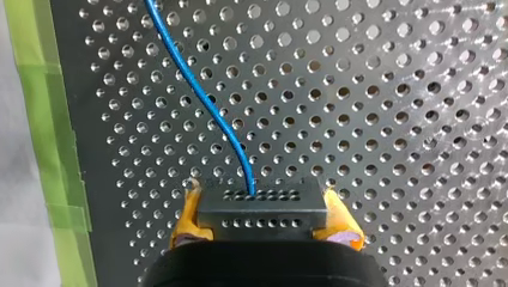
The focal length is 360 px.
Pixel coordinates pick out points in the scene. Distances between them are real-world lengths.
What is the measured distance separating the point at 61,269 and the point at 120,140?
0.531ft

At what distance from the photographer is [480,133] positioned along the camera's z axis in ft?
0.836

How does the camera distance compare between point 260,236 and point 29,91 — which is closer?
point 260,236

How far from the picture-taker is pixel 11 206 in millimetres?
350

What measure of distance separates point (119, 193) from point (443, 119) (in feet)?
0.877

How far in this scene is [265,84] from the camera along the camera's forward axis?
0.879 ft

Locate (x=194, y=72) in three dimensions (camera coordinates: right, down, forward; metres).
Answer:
(-0.046, -0.062, 0.273)

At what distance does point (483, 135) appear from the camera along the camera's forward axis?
255mm

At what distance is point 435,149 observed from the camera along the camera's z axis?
0.264 metres

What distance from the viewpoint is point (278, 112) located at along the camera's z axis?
27.4cm

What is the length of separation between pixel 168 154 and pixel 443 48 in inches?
8.59

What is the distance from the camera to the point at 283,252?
0.088 metres

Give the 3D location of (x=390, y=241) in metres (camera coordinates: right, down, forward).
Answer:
(0.109, 0.072, 0.293)

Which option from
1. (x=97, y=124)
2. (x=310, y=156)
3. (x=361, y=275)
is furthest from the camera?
(x=97, y=124)

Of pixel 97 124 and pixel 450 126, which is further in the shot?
pixel 97 124

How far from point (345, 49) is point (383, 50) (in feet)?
0.081

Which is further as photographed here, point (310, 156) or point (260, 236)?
point (310, 156)

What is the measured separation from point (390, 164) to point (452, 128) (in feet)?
0.160

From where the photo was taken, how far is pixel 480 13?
231 mm

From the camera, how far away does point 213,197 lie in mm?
130

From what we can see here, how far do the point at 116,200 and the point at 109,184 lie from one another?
16 millimetres

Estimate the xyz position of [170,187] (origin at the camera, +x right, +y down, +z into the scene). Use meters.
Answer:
(-0.073, 0.029, 0.309)

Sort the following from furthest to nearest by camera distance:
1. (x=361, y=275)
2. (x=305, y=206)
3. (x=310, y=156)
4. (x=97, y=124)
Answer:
(x=97, y=124), (x=310, y=156), (x=305, y=206), (x=361, y=275)
